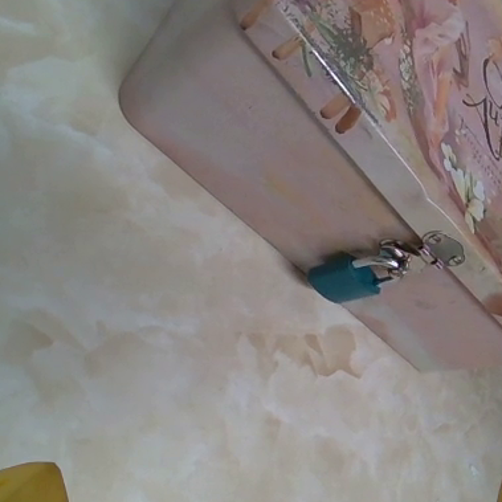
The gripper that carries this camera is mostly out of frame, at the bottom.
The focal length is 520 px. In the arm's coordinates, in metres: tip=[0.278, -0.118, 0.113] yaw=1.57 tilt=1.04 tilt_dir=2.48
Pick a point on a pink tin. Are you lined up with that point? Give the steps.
Pink tin: at (352, 113)
Going straight down, the gripper lands at: (48, 475)
Error right in the picture ≈ 0.047 m
Error up in the picture ≈ 0.112 m
Picture right, in the arm's axes = (cos(yaw), sin(yaw)) = (cos(1.57), sin(1.57)) = (0.001, 1.000)
Picture up, in the arm's axes = (-sin(yaw), cos(yaw)) = (-1.000, 0.001)
Move = error right * picture right + error up * picture up = 0.047 * (0.001, 1.000) + 0.112 * (-1.000, 0.001) = (-0.112, 0.047) m
Goal = tip + move = (0.278, -0.118) + (-0.112, 0.047) = (0.166, -0.071) m
Length of the move = sqrt((-0.112)^2 + 0.047^2) = 0.121 m
Lined up (within 0.02 m)? 0.121 >= 0.02, so no
